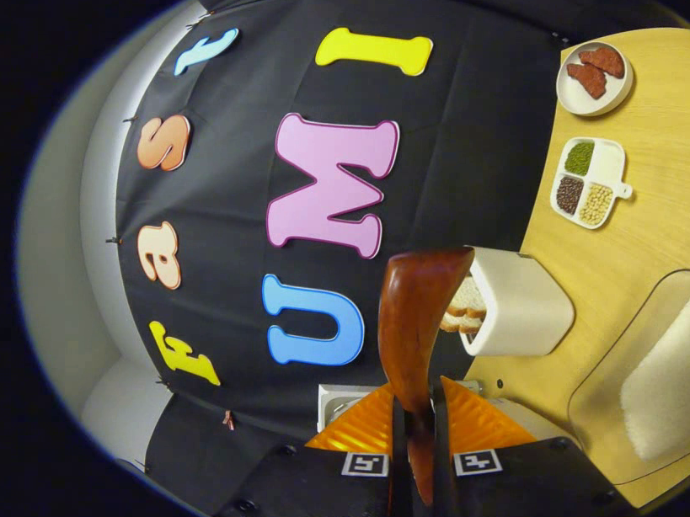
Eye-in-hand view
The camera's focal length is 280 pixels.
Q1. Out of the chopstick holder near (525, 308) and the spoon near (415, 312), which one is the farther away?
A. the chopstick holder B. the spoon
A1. A.

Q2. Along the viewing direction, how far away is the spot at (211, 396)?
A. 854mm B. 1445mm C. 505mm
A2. A.

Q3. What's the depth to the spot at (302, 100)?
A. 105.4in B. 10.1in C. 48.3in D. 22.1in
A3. D.

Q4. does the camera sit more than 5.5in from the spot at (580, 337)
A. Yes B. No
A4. A.

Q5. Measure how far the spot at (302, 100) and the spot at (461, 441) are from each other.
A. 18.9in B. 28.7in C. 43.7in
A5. B.

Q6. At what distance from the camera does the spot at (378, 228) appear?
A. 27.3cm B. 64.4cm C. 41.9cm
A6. B.

